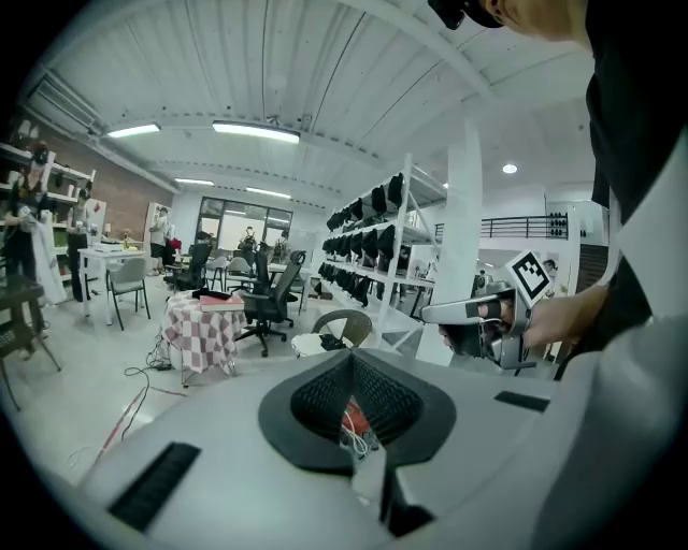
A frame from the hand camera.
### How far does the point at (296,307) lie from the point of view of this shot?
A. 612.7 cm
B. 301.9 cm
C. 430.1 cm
B. 301.9 cm

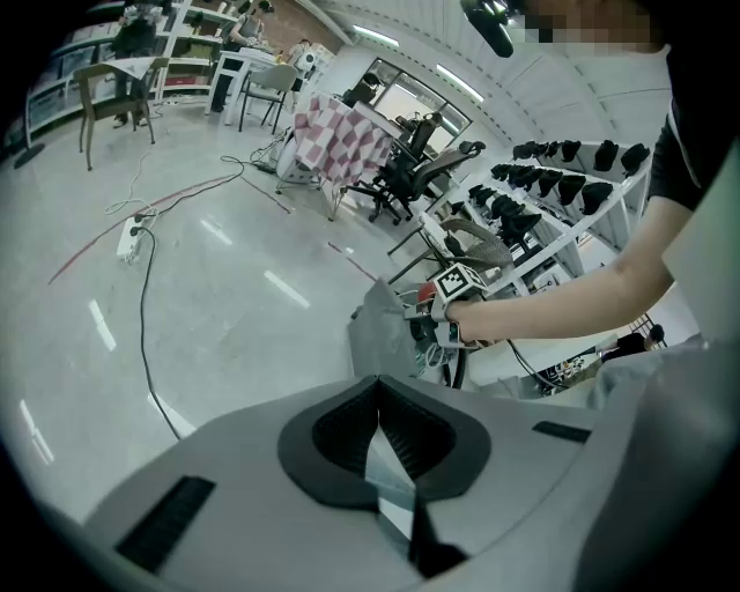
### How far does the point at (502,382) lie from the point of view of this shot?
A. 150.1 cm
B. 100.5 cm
B. 100.5 cm

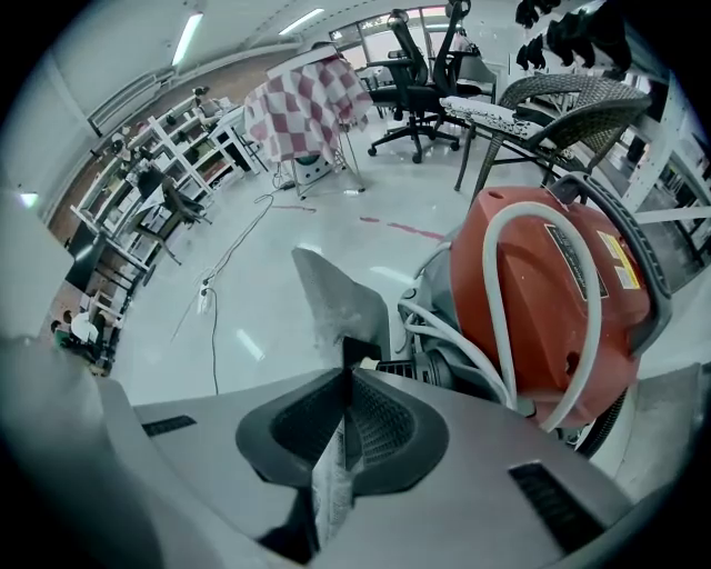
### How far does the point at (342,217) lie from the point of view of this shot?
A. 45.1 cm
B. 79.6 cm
B. 79.6 cm

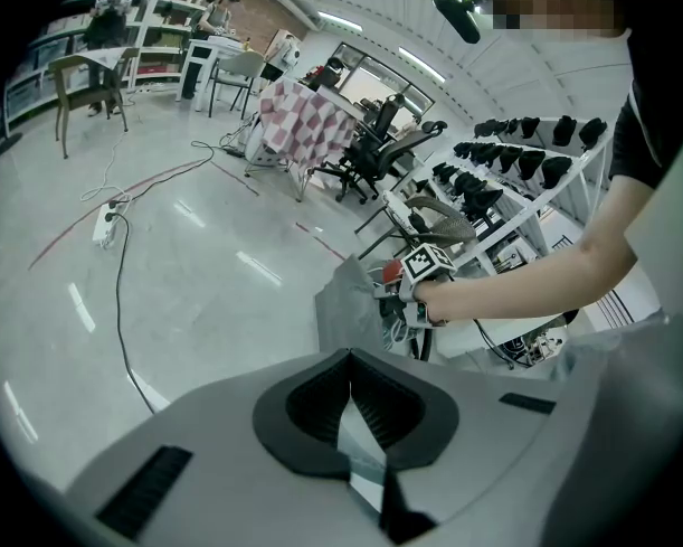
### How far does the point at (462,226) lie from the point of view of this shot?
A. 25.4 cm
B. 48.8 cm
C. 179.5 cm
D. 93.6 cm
D. 93.6 cm

